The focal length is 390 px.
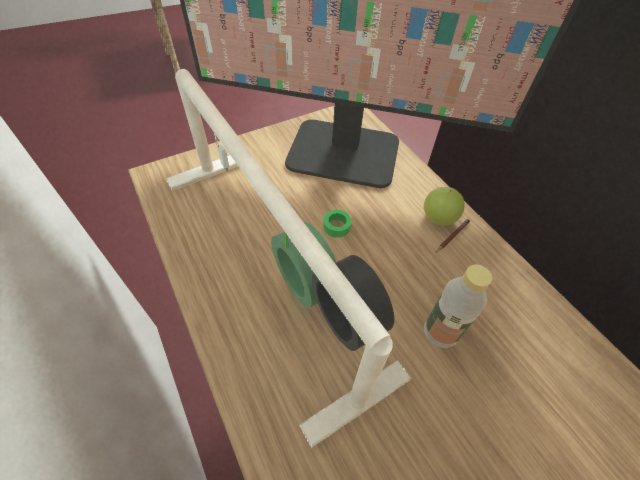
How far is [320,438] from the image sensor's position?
479 mm

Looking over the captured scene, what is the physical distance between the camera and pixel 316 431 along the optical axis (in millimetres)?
483

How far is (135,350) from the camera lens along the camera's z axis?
827 mm

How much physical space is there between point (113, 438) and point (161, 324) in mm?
777

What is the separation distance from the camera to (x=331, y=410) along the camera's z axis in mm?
499

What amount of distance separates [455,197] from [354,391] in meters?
0.377

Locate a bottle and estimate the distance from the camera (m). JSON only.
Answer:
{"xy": [458, 307], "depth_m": 0.478}

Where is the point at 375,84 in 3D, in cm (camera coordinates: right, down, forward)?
(9.7, -27.2, 67.6)

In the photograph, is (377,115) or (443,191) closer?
(443,191)

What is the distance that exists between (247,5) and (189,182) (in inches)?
12.71

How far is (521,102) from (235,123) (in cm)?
148.5

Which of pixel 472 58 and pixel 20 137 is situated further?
pixel 20 137

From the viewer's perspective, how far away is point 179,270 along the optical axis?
0.633 metres

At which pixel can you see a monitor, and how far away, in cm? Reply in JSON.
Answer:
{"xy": [378, 66], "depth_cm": 64.9}

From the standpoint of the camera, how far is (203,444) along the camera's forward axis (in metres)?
1.041

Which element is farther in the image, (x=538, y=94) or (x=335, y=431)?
(x=538, y=94)

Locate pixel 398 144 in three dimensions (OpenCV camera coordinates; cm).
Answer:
(16.8, -20.5, 82.7)

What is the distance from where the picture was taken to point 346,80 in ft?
2.240

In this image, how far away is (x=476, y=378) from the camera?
1.773 feet
